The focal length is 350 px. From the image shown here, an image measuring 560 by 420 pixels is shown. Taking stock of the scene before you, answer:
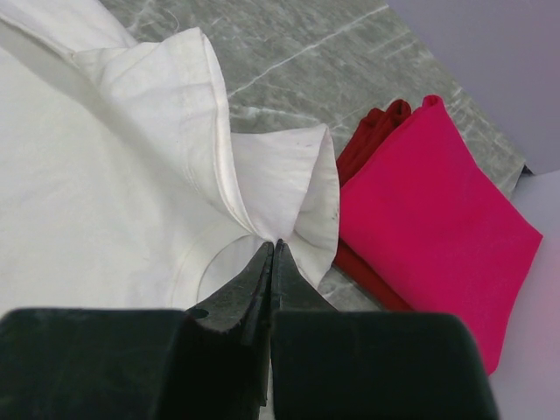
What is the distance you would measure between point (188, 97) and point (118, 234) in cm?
16.5

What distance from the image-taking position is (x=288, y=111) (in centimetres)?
39.0

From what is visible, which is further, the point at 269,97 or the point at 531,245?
the point at 531,245

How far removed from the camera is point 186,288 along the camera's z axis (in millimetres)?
318

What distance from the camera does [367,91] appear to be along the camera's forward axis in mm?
438

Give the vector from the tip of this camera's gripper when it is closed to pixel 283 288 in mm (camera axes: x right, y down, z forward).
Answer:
(4, 3, -56)

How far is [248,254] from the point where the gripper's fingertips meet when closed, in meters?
0.202

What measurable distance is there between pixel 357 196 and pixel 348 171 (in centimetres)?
4.2

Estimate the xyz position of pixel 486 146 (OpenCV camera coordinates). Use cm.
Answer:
(29.9, -9.2, 51.1)

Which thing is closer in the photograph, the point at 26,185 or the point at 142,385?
the point at 142,385

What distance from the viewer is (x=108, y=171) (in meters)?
0.307

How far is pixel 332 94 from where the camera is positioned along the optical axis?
417mm

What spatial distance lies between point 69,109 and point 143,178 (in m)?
0.085

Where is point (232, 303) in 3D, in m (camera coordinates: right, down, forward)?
(-0.013, 0.023, 0.083)

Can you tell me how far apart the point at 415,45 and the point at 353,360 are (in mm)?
544

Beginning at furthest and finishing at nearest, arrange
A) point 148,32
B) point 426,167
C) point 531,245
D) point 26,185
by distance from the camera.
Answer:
point 531,245, point 426,167, point 148,32, point 26,185

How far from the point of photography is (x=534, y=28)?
405mm

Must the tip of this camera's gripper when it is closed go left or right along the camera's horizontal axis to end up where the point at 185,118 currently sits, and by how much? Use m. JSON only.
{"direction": "left", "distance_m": 0.051}

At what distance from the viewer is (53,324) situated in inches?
1.31

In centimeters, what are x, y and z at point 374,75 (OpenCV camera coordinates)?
(11.5, -17.3, 44.7)

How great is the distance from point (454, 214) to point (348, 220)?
0.142 m

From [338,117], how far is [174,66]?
0.243 metres

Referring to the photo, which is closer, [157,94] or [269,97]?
[157,94]

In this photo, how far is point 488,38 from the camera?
44.1 cm

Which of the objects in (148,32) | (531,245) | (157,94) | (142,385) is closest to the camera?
(142,385)

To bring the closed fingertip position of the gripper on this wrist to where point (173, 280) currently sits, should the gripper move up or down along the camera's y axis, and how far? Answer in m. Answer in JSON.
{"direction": "down", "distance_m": 0.048}

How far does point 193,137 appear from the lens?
7.14 inches
